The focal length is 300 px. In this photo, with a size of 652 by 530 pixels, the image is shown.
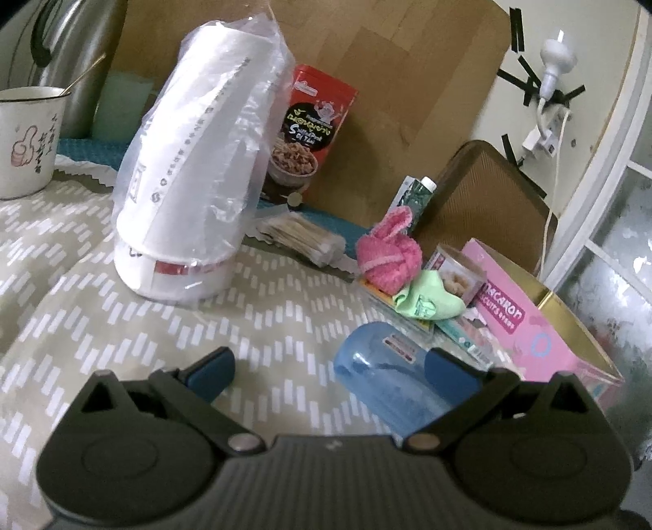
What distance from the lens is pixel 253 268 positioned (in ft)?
0.755

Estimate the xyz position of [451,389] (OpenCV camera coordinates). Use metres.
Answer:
(0.048, 0.045, 0.113)

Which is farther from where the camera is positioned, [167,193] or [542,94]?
[542,94]

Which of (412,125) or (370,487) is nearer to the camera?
(370,487)

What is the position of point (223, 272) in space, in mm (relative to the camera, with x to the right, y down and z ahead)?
(-67, -4, 177)

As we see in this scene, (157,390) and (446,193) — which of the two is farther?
(446,193)

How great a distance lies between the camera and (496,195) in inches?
21.24

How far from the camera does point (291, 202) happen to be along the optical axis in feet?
1.314

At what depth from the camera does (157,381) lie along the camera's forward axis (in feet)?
0.265

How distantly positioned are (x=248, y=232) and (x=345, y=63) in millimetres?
333

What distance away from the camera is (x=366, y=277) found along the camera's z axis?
269 millimetres

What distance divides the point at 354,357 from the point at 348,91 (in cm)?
33.4

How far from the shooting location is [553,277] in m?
0.666

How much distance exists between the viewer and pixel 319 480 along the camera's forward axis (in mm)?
48

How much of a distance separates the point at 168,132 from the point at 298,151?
0.263 meters

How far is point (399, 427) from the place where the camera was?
0.489ft

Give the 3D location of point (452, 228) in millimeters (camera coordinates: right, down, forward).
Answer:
(235, -102, 567)

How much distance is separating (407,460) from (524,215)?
674mm

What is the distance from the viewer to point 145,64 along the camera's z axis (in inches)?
12.75

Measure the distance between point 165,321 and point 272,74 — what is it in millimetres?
140

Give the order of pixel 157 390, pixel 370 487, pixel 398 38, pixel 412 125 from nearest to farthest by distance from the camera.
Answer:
1. pixel 370 487
2. pixel 157 390
3. pixel 398 38
4. pixel 412 125

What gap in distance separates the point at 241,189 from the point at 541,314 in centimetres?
33.8

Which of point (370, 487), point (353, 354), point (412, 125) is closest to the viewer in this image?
point (370, 487)
